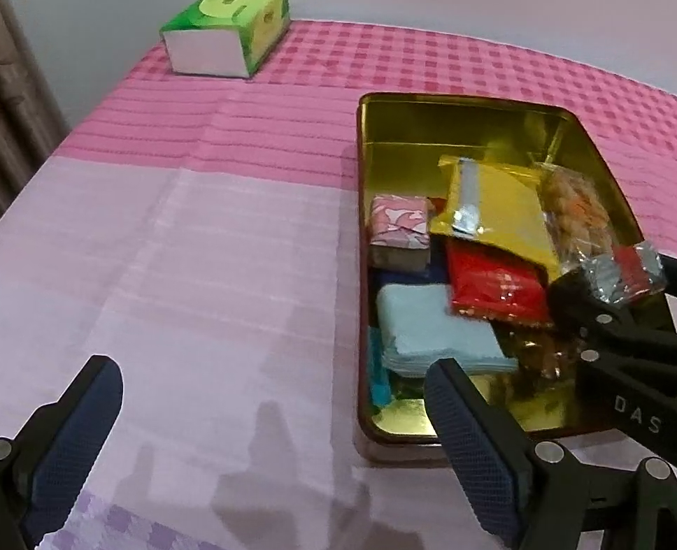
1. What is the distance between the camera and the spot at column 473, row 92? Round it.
38 centimeters
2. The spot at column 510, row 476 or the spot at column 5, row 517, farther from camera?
the spot at column 510, row 476
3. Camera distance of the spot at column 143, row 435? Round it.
20 centimeters
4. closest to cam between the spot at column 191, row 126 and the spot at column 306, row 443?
the spot at column 306, row 443
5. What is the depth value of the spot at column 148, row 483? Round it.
19 centimeters
